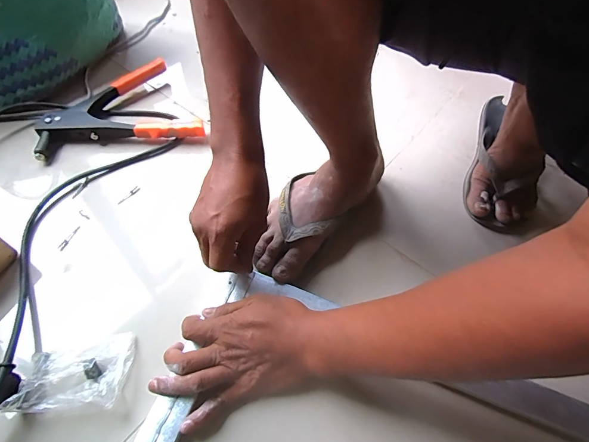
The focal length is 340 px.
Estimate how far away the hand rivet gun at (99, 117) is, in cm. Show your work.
Edges: (33, 150), (204, 123)
True size: about 28.5 cm
Size in the image = sqrt((204 - 33)^2 + (150 - 123)^2) = 173 px
Depth = focal length * true size / size in the image = 340 * 28.5 / 173 = 56.0 cm
